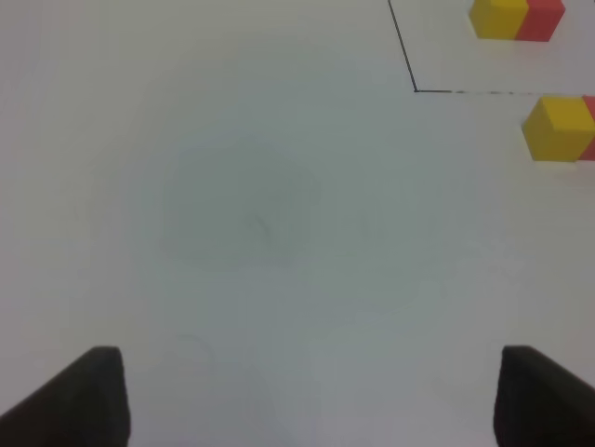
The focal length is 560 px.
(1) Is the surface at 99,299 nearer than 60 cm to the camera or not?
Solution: Yes.
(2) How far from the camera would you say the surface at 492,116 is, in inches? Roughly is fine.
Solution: That's 19 in.
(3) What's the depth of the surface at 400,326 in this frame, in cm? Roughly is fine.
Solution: Approximately 36 cm.
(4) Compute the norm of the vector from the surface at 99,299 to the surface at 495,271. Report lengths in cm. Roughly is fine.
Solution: About 26 cm, straight-line.
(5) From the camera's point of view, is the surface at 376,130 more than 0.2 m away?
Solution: Yes.
